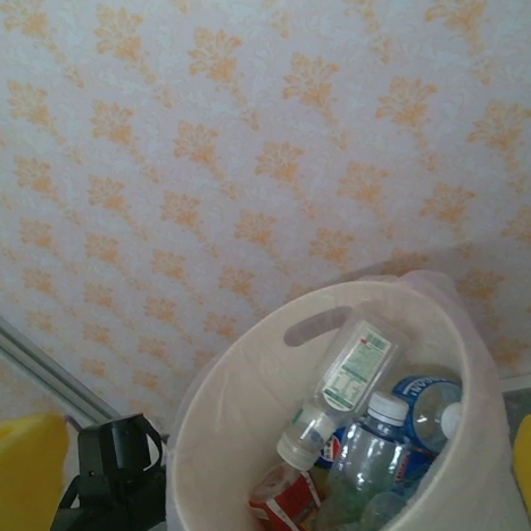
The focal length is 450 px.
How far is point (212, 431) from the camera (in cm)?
43.2
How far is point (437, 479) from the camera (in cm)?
25.4
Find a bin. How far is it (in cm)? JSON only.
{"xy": [239, 404], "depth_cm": 46.5}
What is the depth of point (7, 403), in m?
0.72
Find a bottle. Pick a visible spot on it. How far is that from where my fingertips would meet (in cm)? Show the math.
Where the fingertips would meet: at (293, 436), depth ≈ 9.3 cm
Bottle: at (368, 466), depth ≈ 36.5 cm
Forward = object depth - fingertip depth = 36.5 - 9.3 = 27.2 cm
Right of the fingertips ≈ 6.4 cm
Down from the fingertips ≈ 12.8 cm
Total distance = √(forward² + right² + down²) = √(27.2² + 6.4² + 12.8²) = 30.7 cm
